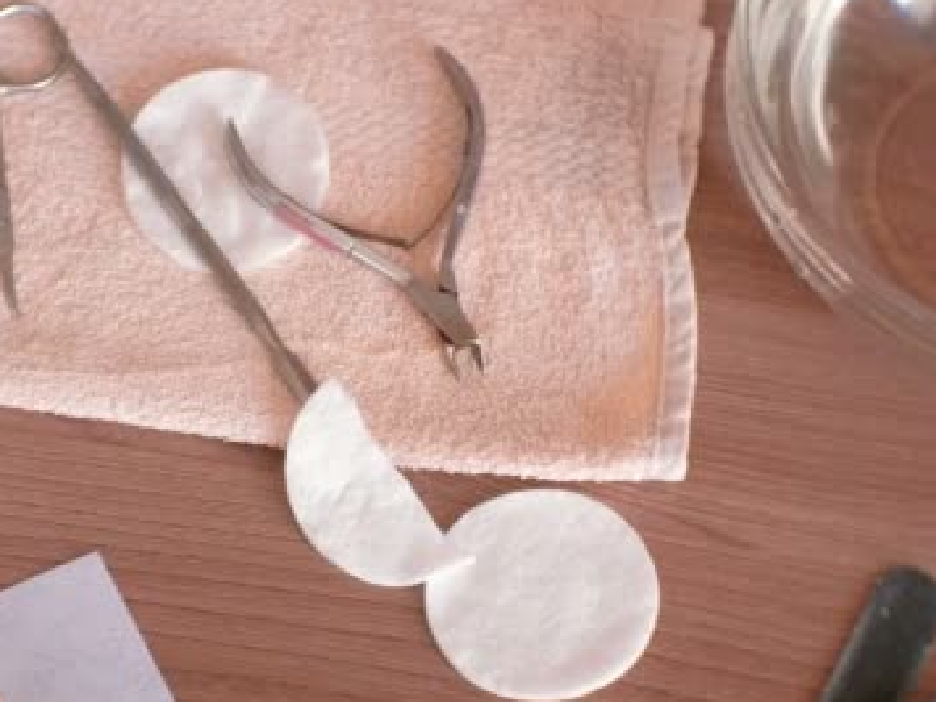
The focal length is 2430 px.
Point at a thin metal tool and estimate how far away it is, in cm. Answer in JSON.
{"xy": [164, 198], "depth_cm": 65.2}
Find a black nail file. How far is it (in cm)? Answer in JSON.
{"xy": [871, 671], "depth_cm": 61.1}
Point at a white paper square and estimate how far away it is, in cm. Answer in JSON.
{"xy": [77, 684], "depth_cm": 60.7}
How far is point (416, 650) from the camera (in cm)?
61.3
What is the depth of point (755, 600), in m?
0.621
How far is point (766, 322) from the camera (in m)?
0.650
